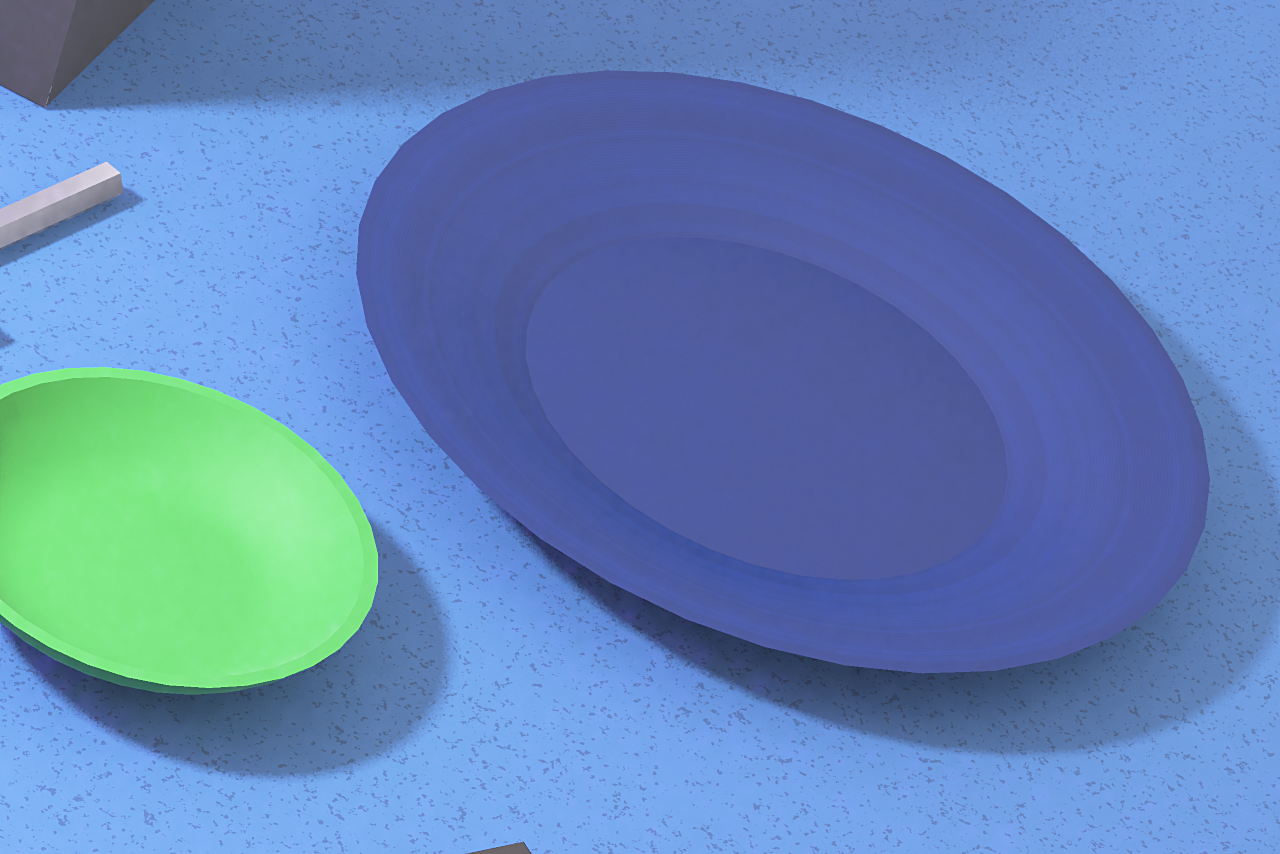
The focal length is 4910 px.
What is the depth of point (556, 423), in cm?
105.1
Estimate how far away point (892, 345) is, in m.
1.110
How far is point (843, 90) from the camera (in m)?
1.189
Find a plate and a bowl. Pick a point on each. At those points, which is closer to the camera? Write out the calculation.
Plate: pixel (782, 371), depth ~ 109.0 cm
Bowl: pixel (172, 534), depth ~ 98.7 cm
Depths: 98.7 < 109.0
Closer: bowl
